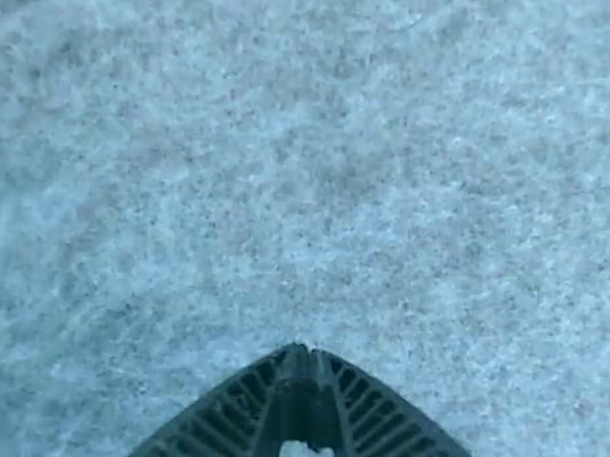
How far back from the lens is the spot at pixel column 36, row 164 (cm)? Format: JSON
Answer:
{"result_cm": 14.9}
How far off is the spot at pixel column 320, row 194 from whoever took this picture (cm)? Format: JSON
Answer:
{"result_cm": 14.1}
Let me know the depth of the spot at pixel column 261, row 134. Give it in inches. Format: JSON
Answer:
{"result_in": 5.7}
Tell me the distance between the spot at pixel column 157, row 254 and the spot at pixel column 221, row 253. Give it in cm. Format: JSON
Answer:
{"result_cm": 1.5}
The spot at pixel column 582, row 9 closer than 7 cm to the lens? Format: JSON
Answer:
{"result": false}
